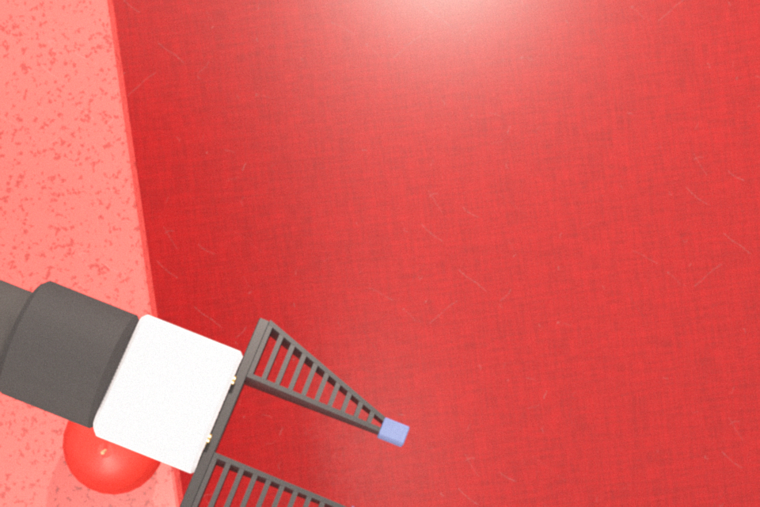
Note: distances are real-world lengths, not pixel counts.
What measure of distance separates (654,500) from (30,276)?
986mm

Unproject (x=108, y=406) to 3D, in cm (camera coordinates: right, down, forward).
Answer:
(-14.2, 8.0, 74.4)

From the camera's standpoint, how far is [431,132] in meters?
1.81

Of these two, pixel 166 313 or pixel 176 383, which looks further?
pixel 166 313

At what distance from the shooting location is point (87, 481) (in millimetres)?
1063

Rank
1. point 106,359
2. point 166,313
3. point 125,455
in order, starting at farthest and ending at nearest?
point 166,313
point 125,455
point 106,359

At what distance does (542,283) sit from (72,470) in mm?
878

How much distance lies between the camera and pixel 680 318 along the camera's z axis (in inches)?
71.59

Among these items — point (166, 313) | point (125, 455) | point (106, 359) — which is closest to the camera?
point (106, 359)

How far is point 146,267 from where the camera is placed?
1131 mm

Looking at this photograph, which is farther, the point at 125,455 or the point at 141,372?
the point at 125,455

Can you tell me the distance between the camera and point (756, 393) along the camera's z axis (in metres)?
1.82

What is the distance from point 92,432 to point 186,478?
0.79m

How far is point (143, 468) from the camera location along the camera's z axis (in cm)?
106.4

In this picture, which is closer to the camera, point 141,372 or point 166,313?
point 141,372

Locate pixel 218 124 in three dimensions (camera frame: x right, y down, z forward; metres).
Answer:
(-0.205, -0.164, 1.814)

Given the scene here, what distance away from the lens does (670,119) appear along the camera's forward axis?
181.4 cm

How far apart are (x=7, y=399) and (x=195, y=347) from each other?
41.5 cm

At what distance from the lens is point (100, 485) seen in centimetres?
106.2

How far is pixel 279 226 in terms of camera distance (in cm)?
181.7

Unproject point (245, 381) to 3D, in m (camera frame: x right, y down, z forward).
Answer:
(-0.073, 0.070, 0.775)

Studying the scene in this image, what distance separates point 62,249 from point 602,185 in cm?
88.0

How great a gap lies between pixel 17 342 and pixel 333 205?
1096 mm
